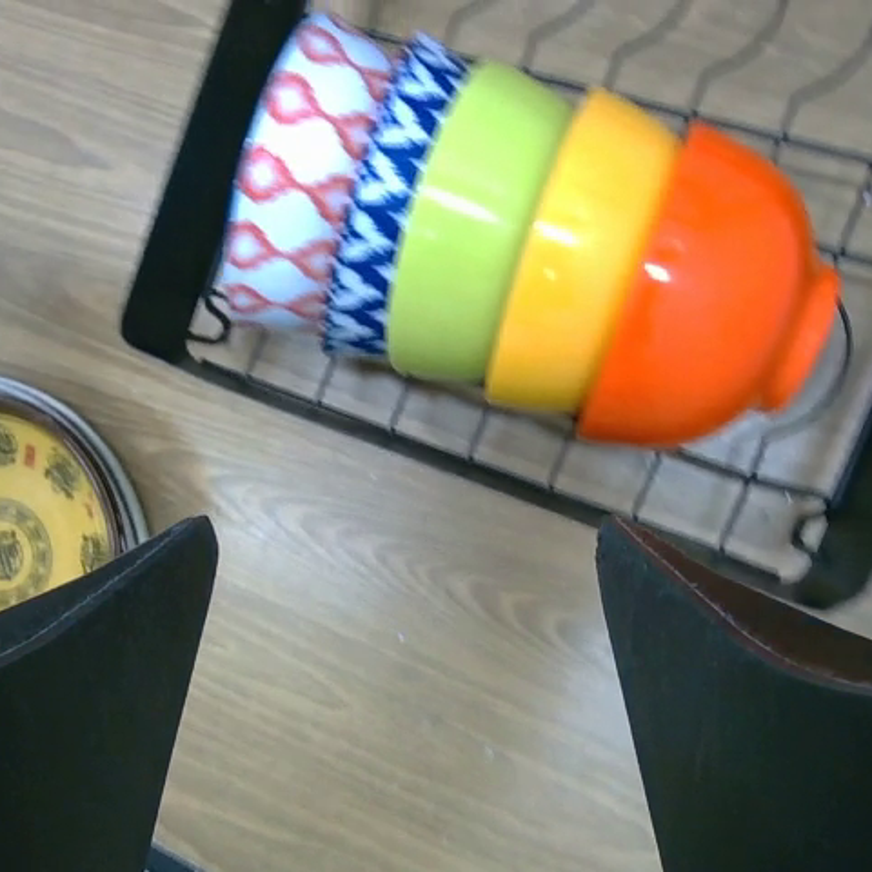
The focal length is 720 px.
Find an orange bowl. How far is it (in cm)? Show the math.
Pixel: (727, 313)
Opposite edges: (677, 444), (781, 172)
Span in the image = √((781 - 677)² + (444 - 172)²) = 291 px
True span ≈ 8.8 cm
Depth = focal length · true span / span in the image = 720 · 8.8 / 291 = 21.8 cm
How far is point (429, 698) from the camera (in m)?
0.330
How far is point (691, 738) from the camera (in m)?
0.097
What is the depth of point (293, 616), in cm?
34.4
